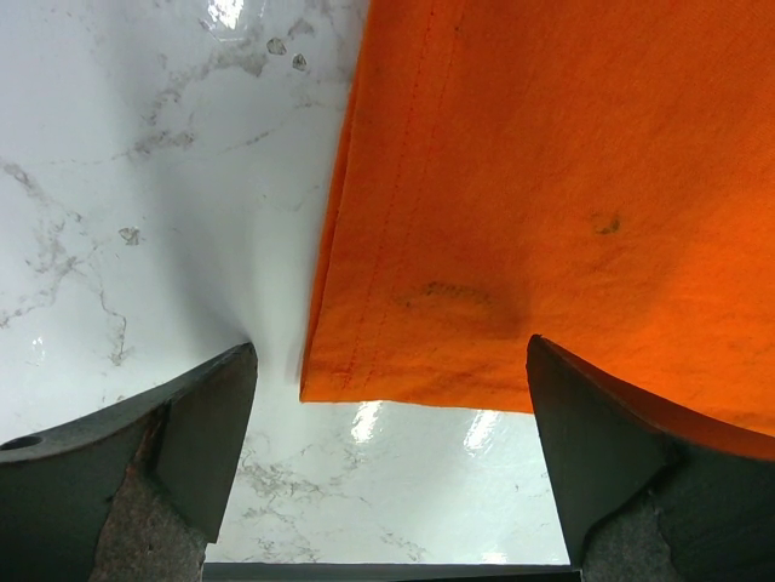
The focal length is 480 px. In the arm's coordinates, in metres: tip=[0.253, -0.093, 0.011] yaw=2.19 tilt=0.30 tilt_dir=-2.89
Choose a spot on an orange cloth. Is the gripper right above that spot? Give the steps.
Orange cloth: at (555, 172)
Where the gripper would land: (387, 343)
Error right in the image ≈ 0.044 m
Error up in the image ≈ 0.056 m
Image right, in the arm's axes = (cos(yaw), sin(yaw)) = (cos(2.19), sin(2.19)) = (-0.580, 0.814)
Image up, in the arm's axes = (-sin(yaw), cos(yaw)) = (-0.814, -0.580)
Move = error right × image right + error up × image up = 0.044 × (-0.580, 0.814) + 0.056 × (-0.814, -0.580) = (-0.071, 0.003) m
Goal = tip + move = (0.253, -0.093) + (-0.071, 0.003) = (0.182, -0.090) m
Length of the move = √((-0.071)² + 0.003²) = 0.071 m
Lined up (within 0.02 m)? 0.071 ≥ 0.02, so no
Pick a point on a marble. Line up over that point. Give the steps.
Marble: at (171, 132)
Where the gripper would land: (387, 343)
Error right in the image ≈ -0.050 m
Error up in the image ≈ 0.070 m
Image right, in the arm's axes = (cos(yaw), sin(yaw)) = (cos(2.19), sin(2.19)) = (-0.580, 0.814)
Image up, in the arm's axes = (-sin(yaw), cos(yaw)) = (-0.814, -0.580)
Move = error right × image right + error up × image up = -0.050 × (-0.580, 0.814) + 0.070 × (-0.814, -0.580) = (-0.028, -0.081) m
Goal = tip + move = (0.253, -0.093) + (-0.028, -0.081) = (0.225, -0.174) m
Length of the move = √((-0.028)² + (-0.081)²) = 0.086 m
Lined up before moving (within 0.02 m)? 0.086 ≥ 0.02, so no
